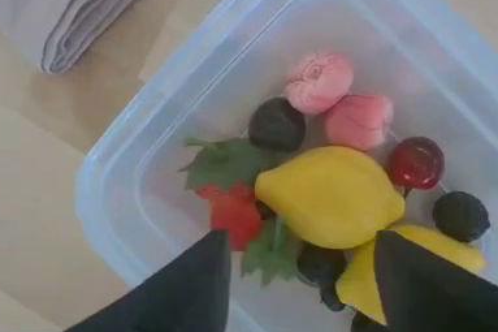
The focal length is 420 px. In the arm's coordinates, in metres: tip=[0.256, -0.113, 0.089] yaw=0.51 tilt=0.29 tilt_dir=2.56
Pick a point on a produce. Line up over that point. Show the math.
Produce: pixel (329, 197)
Going straight down, the gripper lands at: (316, 229)
Error right in the picture ~ 0.004 m
Error up in the picture ~ 0.011 m
Picture right, in the arm's axes = (cos(yaw), sin(yaw)) = (cos(0.51), sin(0.51)) = (0.873, 0.488)
Picture up, in the arm's axes = (-sin(yaw), cos(yaw)) = (-0.488, 0.873)
Move = error right * picture right + error up * picture up = 0.004 * (0.873, 0.488) + 0.011 * (-0.488, 0.873) = (-0.002, 0.012) m
Target = tip + move = (0.256, -0.113) + (-0.002, 0.012) = (0.254, -0.101) m
Distance to move = sqrt((-0.002)**2 + 0.012**2) = 0.012 m
Already lined up (within 0.02 m)? 0.012 < 0.02, so yes
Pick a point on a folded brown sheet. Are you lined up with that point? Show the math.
Folded brown sheet: pixel (77, 1)
Going straight down, the gripper lands at: (316, 229)
Error right in the picture ~ -0.108 m
Error up in the picture ~ 0.090 m
Picture right, in the arm's axes = (cos(yaw), sin(yaw)) = (cos(0.51), sin(0.51)) = (0.873, 0.488)
Picture up, in the arm's axes = (-sin(yaw), cos(yaw)) = (-0.488, 0.873)
Move = error right * picture right + error up * picture up = -0.108 * (0.873, 0.488) + 0.090 * (-0.488, 0.873) = (-0.138, 0.026) m
Target = tip + move = (0.256, -0.113) + (-0.138, 0.026) = (0.118, -0.087) m
Distance to move = sqrt((-0.138)**2 + 0.026**2) = 0.140 m
Lined up (within 0.02 m)? 0.140 >= 0.02, so no
